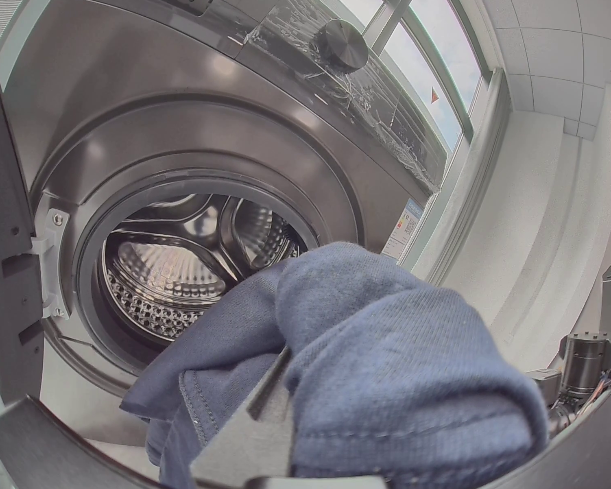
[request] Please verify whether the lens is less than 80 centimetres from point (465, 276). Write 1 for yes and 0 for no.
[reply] 0
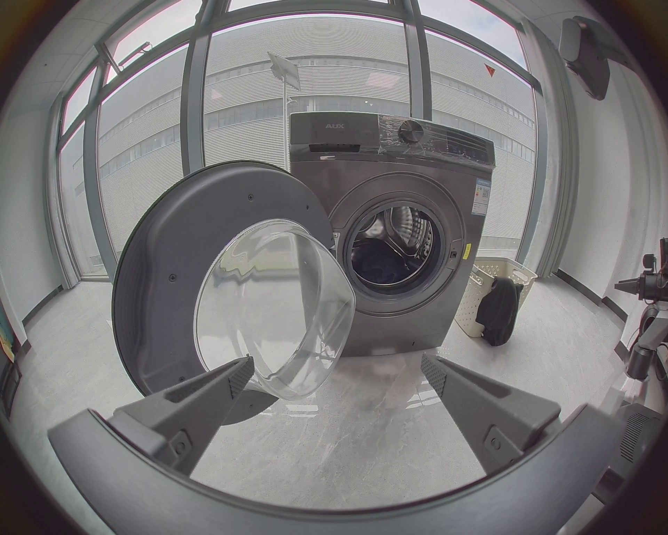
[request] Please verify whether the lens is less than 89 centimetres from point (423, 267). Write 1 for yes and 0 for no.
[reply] 1
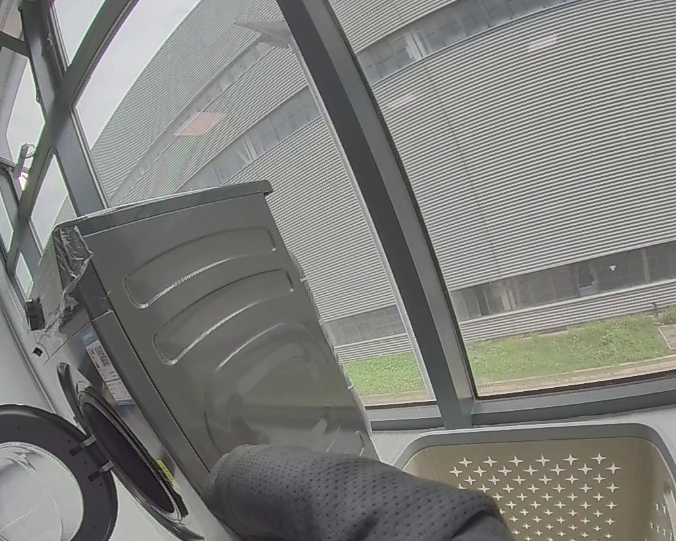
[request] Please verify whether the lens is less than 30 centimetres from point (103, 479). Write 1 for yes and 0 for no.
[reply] 0
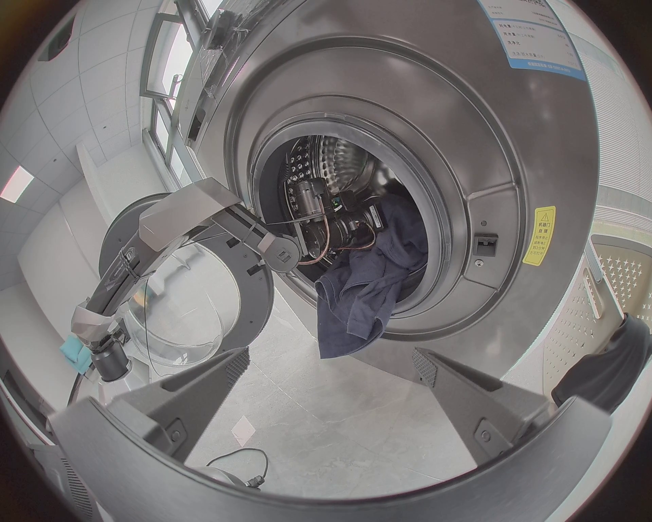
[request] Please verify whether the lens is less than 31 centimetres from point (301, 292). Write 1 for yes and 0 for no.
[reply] 0
